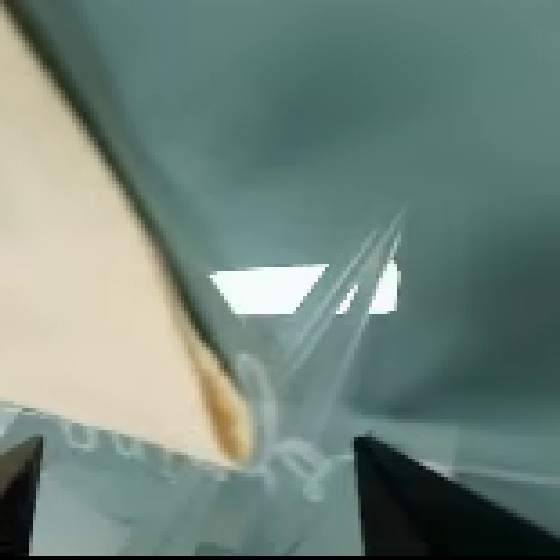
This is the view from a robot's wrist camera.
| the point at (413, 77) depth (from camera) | 13.1 cm |
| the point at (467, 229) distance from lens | 14.6 cm |
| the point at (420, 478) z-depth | 16.9 cm |
